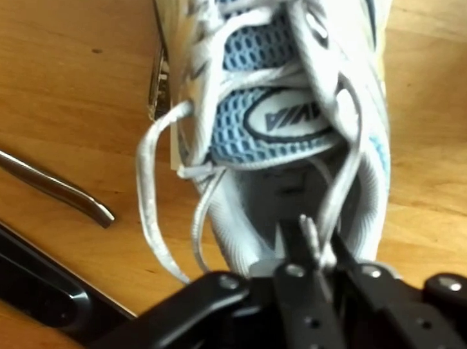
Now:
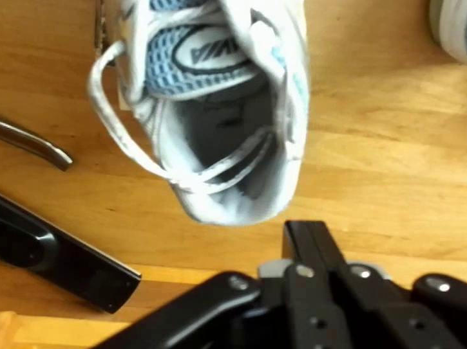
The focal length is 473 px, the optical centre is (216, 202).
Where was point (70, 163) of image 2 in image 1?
[112, 220]
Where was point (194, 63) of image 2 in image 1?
[268, 129]
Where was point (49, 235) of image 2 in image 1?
[83, 294]
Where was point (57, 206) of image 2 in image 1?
[94, 264]
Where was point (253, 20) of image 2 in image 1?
[340, 85]
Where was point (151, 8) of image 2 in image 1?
[224, 66]
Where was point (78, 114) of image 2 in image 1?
[124, 170]
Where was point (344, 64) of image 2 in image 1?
[413, 132]
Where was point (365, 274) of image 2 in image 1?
on the gripper
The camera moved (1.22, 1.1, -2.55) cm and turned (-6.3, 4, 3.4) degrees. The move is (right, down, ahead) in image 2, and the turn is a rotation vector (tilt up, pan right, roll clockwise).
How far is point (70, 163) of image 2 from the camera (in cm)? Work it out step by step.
Same point in image 1: (112, 220)
Lens distortion: small
Corrected for the turn = (112, 220) rotated by (6.3, -4, -3.4) degrees = (76, 175)
Disparity in y = 175 - 163 = 12 px
Pixels from centre = 175 - 202 = -27 px
Depth = (focal length · move down - pixels from centre · move ahead) / disparity = (473 · 1.1 - (-27) · (-2.55)) / 12 = (520.3 - 68.85) / 12 = 451.45 / 12 = 37.6 cm
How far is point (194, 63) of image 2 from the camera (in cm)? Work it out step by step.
Same point in image 1: (268, 129)
Lens distortion: small
Corrected for the turn = (268, 129) rotated by (6.3, -4, -3.4) degrees = (230, 73)
Disparity in x = 230 - 194 = 36 px
Pixels from centre = 230 - 216 = 14 px
Depth = (focal length · move right - pixels from centre · move ahead) / disparity = (473 · 1.22 - 14 · (-2.55)) / 36 = (577.06 - (-35.7)) / 36 = 612.76 / 36 = 17.0 cm
